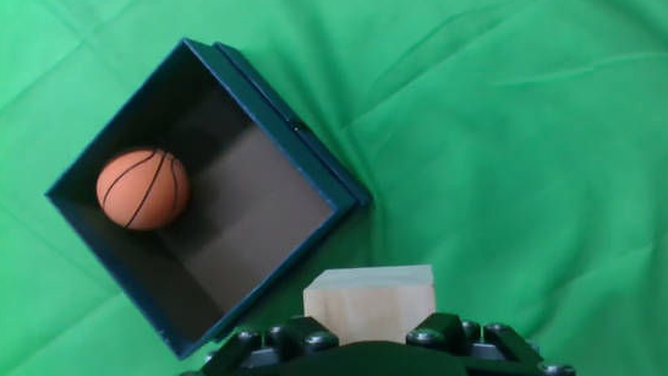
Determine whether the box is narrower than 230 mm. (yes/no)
yes
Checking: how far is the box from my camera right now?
417 mm
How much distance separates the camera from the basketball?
376 mm
